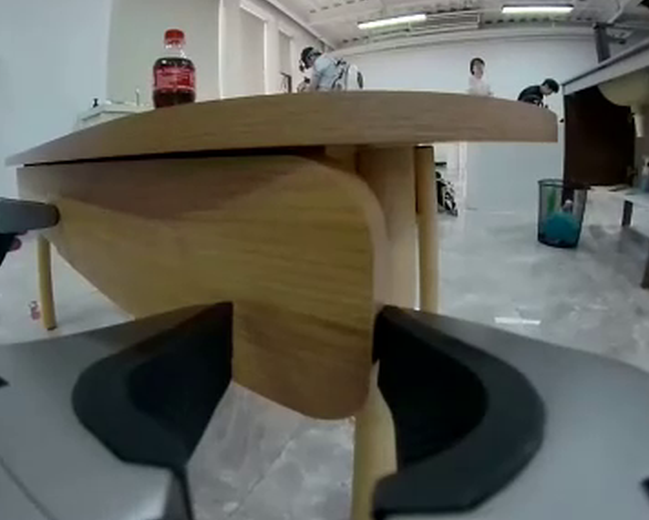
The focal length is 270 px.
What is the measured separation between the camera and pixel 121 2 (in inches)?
54.41

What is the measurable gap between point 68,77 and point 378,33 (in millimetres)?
5221

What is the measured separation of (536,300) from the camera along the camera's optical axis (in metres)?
0.745

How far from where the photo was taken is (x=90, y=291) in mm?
792

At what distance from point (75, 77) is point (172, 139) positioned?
8.268 ft

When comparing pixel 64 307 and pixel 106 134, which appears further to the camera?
pixel 64 307

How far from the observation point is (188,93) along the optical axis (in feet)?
0.950

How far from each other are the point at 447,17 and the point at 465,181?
12.940 ft

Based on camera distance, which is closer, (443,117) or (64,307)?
(443,117)

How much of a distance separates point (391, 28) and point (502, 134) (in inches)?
228.47

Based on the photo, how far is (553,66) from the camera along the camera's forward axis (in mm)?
3310

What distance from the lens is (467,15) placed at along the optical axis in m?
3.135

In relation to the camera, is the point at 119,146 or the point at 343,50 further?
the point at 343,50

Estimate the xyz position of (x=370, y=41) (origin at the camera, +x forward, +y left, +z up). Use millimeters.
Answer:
(4273, -1015, 4223)

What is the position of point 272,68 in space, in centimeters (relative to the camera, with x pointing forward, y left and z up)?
(351.5, 80.0, 292.2)

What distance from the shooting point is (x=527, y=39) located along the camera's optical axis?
3262 mm

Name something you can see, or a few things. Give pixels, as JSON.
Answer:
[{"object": "apron", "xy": [292, 261]}]

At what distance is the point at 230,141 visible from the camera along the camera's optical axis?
7.5cm
